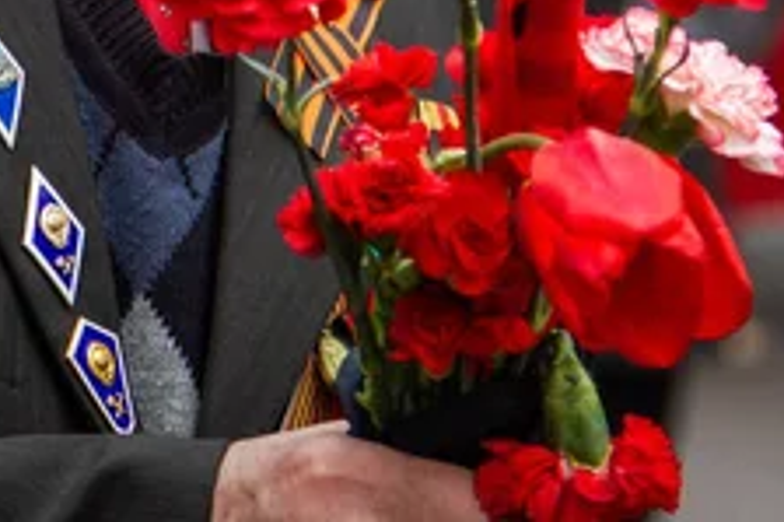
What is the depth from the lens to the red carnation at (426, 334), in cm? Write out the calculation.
Edges: (432, 288), (432, 378)
Real size across the view ≈ 5.3 cm
Size in the image = 378 − 288 = 90 px
Focal length ≈ 8030 px
Depth = focal length × real size / size in the image = 8030 × 5.3 / 90 = 472.9 cm
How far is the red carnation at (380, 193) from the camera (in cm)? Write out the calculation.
Edges: (320, 187), (444, 187)
Real size across the view ≈ 7.3 cm
Size in the image = 444 − 320 = 124 px
Depth = focal length × real size / size in the image = 8030 × 7.3 / 124 = 472.7 cm
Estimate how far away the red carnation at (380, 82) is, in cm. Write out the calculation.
Edges: (334, 87), (431, 87)
Real size across the view ≈ 6.0 cm
Size in the image = 431 − 334 = 97 px
Depth = focal length × real size / size in the image = 8030 × 6.0 / 97 = 496.7 cm
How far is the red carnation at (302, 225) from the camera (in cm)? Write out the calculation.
Edges: (297, 187), (318, 256)
Real size across the view ≈ 4.5 cm
Size in the image = √((318 − 297)² + (256 − 187)²) = 72 px
Depth = focal length × real size / size in the image = 8030 × 4.5 / 72 = 501.9 cm
